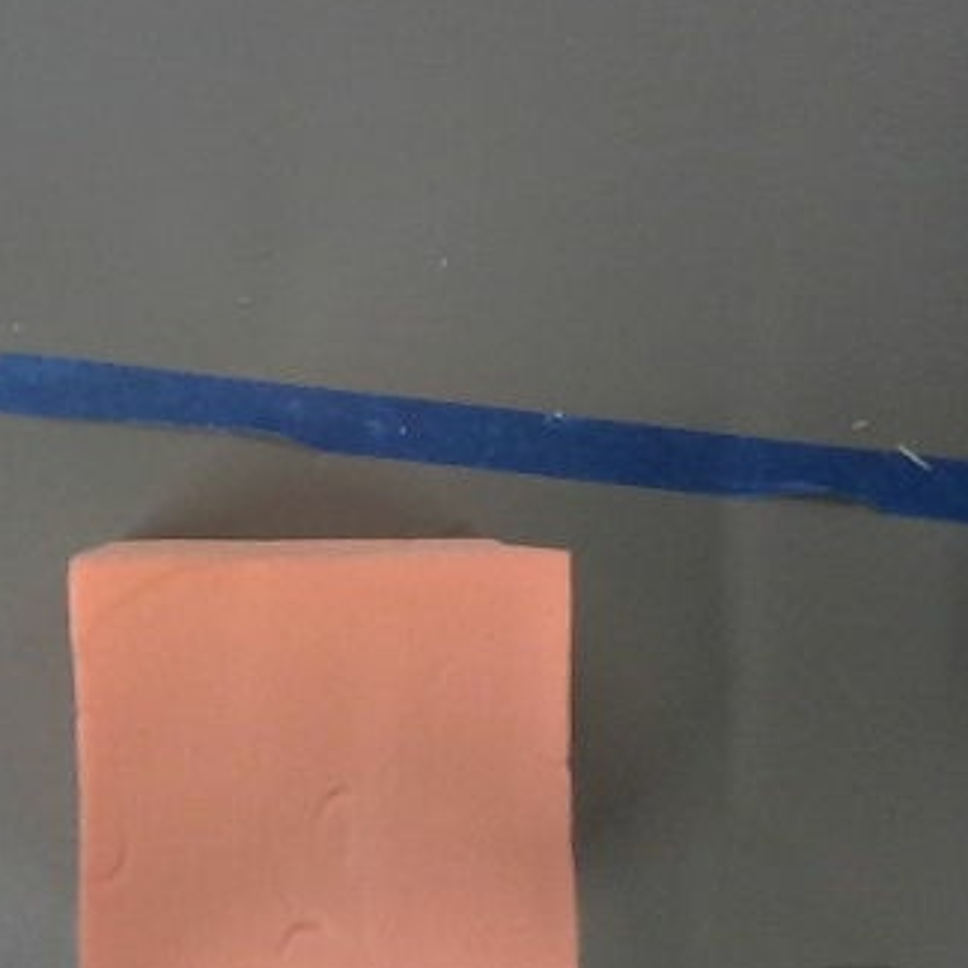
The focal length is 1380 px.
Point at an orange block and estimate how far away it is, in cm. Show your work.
Pixel: (323, 725)
Edge pixels: (81, 822), (566, 816)
Apparent size = √((566 - 81)² + (822 - 816)²) = 485 px
Real size ≈ 5.5 cm
Distance = focal length × real size / apparent size = 1380 × 5.5 / 485 = 15.6 cm
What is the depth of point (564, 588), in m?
0.158
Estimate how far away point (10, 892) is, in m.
0.215
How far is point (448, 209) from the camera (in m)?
0.214
